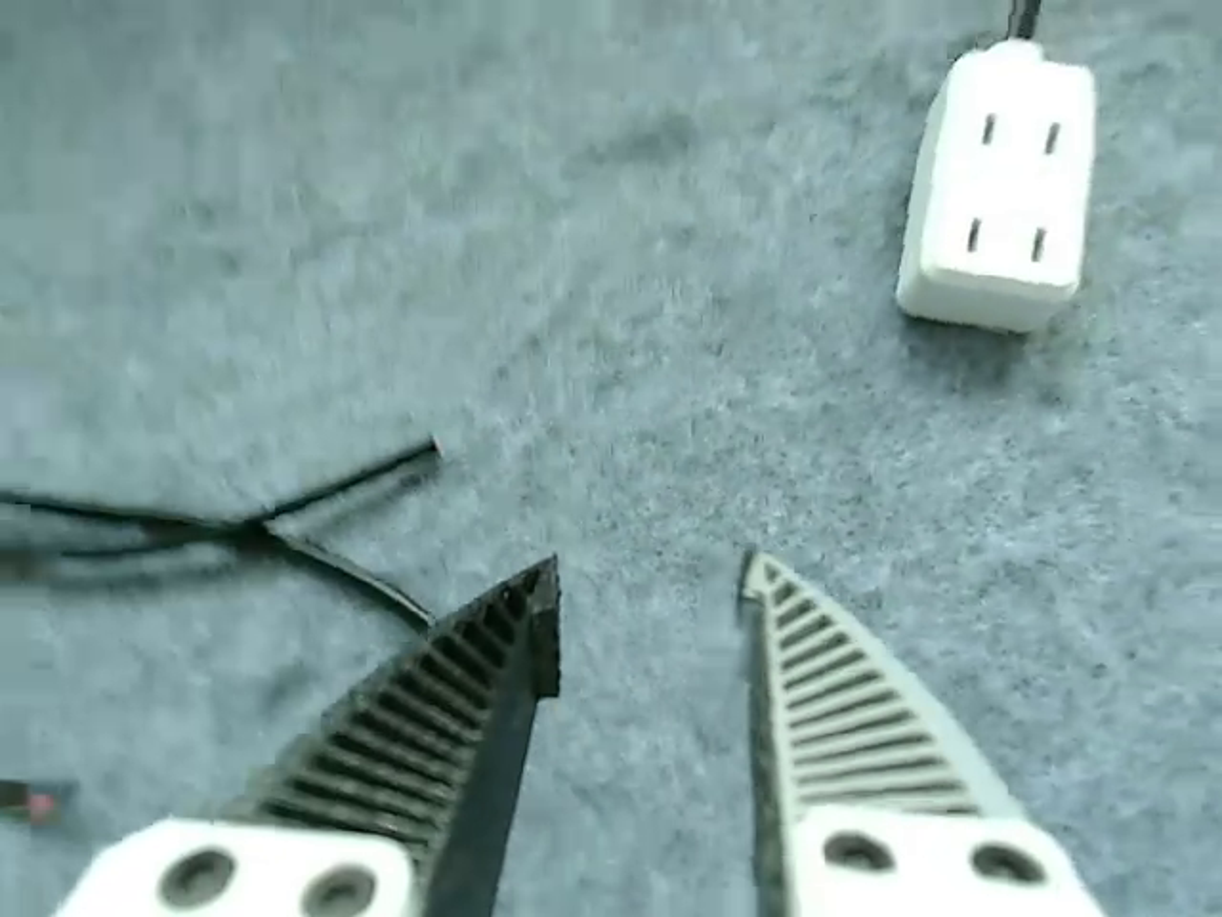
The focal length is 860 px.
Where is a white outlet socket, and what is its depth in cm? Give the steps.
Pixel: (997, 186)
Edges: (982, 326), (1025, 42)
Size in the image = √((1025 - 982)² + (326 - 42)²) = 287 px
True size ≈ 5.9 cm
Distance from the camera = focal length × true size / size in the image = 860 × 5.9 / 287 = 17.7 cm
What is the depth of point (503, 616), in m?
0.115
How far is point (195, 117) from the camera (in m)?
0.212
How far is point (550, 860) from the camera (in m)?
0.164
